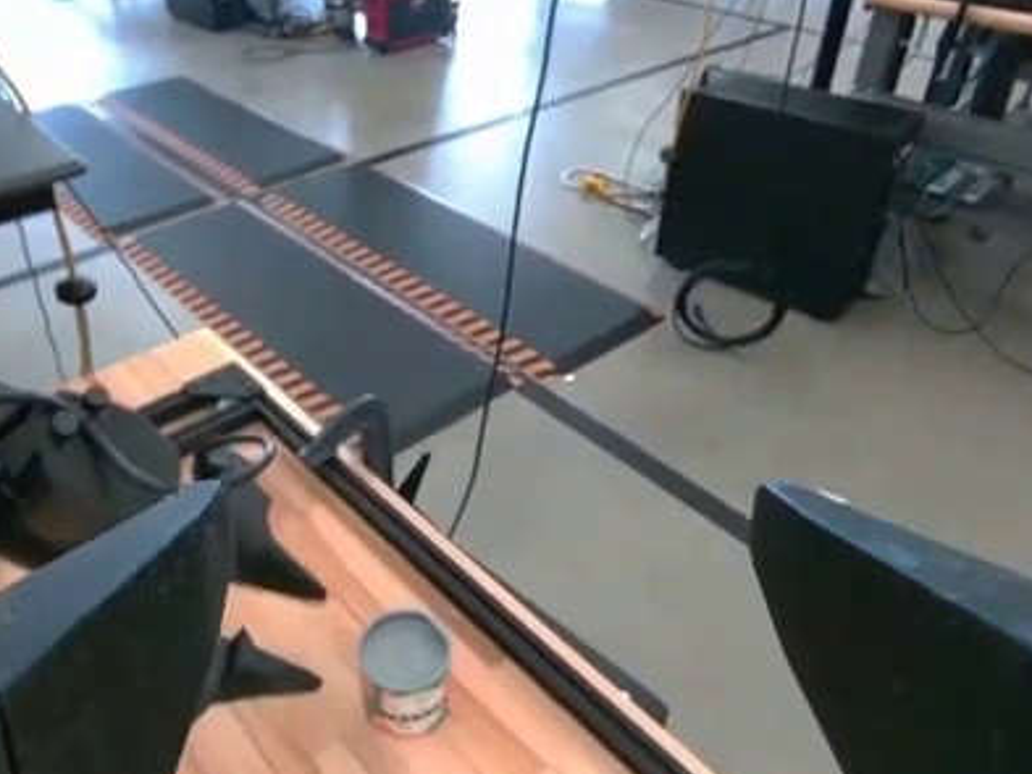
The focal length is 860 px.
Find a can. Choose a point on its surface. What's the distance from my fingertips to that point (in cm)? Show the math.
Where the fingertips would meet: at (506, 513), depth: about 10.9 cm
Can: at (408, 672), depth: about 56.2 cm
Ahead = object depth - fingertip depth = 56.2 - 10.9 = 45.3 cm
Right of the fingertips: about -2.1 cm
Down from the fingertips: about 18.2 cm
Total distance = sqrt(ahead^2 + right^2 + down^2) = sqrt(45.3^2 + (-2.1)^2 + 18.2^2) = 48.9 cm
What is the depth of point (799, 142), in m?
2.292
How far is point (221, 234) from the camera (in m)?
2.972
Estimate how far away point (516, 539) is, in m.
1.838
